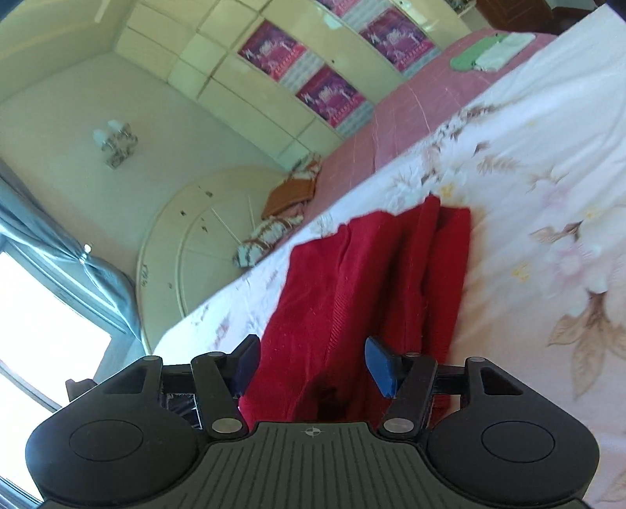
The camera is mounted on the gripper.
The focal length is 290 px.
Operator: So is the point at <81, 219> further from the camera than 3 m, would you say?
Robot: no
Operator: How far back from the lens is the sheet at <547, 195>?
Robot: 0.15 m
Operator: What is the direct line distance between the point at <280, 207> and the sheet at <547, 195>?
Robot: 1.60 m
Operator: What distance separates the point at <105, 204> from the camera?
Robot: 1.27 m
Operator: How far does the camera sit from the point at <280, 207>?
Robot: 1.68 m
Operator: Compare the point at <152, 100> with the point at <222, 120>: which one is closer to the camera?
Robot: the point at <152, 100>
